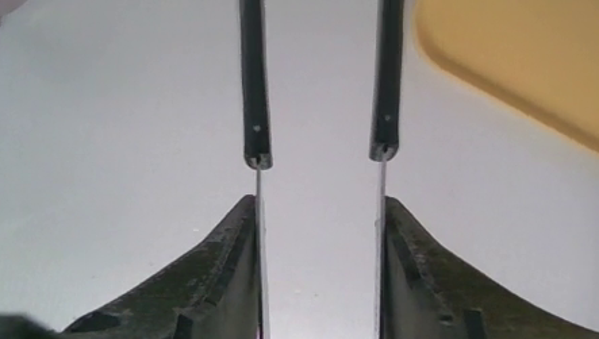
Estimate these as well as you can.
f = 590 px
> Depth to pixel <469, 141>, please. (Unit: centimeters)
34.9 cm
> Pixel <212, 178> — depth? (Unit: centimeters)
36.2 cm
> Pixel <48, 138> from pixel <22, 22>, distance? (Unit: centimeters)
7.4 cm
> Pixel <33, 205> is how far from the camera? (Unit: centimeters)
37.1 cm
